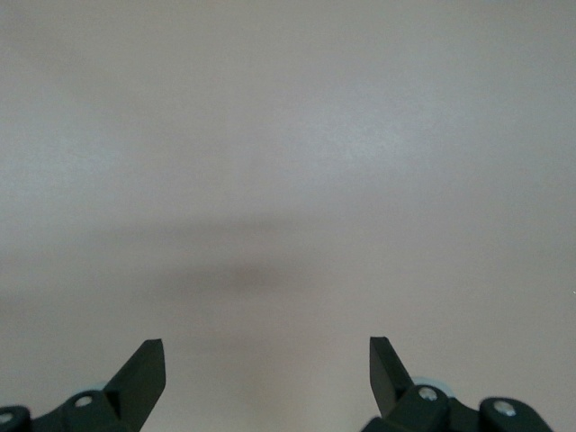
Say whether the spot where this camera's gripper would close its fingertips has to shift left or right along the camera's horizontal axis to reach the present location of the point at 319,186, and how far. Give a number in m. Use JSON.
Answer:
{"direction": "right", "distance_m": 0.060}

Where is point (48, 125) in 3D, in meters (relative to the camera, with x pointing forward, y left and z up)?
(0.586, 0.411, 0.156)

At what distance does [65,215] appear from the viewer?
0.605 meters

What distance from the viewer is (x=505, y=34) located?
0.528 m

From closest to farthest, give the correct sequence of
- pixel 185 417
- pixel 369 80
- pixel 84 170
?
pixel 369 80 < pixel 84 170 < pixel 185 417

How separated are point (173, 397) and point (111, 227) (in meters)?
0.332

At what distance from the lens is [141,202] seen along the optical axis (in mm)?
595

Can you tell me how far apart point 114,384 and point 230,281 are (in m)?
0.495

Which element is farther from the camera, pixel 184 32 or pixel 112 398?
pixel 184 32

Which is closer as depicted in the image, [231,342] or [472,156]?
[472,156]

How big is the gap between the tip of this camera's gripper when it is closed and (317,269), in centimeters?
43.5

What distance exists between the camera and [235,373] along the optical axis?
627mm

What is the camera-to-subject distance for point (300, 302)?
60.4cm

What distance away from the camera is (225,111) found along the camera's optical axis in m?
0.567

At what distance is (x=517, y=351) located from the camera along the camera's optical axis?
0.594 metres

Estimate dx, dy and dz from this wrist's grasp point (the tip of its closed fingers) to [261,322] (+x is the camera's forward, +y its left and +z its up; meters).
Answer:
(0.449, 0.040, -0.125)

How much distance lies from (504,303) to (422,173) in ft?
0.868

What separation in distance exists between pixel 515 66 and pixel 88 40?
680 millimetres

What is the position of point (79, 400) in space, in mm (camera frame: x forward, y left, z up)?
(102, 62, -54)

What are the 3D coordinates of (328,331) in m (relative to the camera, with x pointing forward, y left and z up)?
(0.608, -0.067, -0.200)

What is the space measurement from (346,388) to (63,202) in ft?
1.961

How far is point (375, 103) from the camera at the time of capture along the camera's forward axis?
55.3 cm

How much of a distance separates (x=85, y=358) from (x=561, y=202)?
34.17 inches

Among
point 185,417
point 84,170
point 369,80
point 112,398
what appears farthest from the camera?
point 185,417

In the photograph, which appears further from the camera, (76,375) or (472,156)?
(76,375)

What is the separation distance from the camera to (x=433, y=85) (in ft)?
1.786

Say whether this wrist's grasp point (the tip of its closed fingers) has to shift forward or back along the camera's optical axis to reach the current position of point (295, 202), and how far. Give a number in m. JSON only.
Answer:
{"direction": "forward", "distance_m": 0.417}
